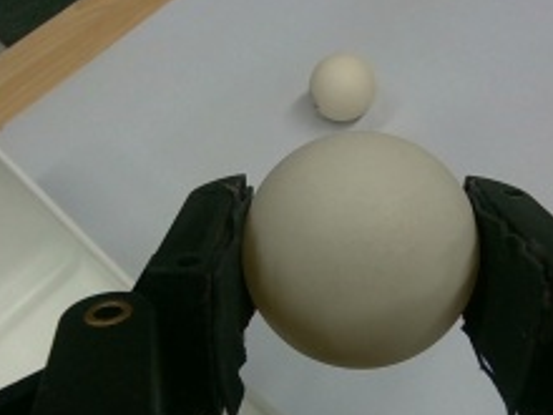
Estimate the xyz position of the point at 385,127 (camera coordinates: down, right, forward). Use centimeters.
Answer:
(-4.9, 6.8, 33.3)

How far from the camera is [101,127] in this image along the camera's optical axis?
36.7cm

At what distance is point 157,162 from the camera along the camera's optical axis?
34.5 cm

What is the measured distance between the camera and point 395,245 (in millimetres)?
84

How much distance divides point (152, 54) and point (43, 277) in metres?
0.179

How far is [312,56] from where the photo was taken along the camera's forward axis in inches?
14.72

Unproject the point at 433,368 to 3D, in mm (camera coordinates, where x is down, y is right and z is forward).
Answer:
(76, 74, 254)

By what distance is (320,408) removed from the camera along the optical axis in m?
0.253

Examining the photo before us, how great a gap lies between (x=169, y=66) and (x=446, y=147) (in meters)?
0.200

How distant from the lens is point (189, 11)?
16.47 inches

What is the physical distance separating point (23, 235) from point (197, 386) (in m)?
0.249

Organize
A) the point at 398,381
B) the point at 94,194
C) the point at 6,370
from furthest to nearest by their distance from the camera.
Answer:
1. the point at 94,194
2. the point at 6,370
3. the point at 398,381

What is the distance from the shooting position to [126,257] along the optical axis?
1.021ft

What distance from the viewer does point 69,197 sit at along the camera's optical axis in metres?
0.340

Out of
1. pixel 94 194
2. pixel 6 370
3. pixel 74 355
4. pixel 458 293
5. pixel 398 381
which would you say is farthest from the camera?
pixel 94 194

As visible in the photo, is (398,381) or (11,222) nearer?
(398,381)

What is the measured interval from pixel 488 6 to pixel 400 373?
266 mm

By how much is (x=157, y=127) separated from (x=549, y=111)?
0.246 m

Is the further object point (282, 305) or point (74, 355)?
point (282, 305)

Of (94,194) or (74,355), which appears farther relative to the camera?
(94,194)

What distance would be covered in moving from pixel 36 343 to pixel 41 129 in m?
0.153

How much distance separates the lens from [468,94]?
1.104ft

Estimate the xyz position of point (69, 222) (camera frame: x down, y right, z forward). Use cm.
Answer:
(0.6, -7.9, 21.3)
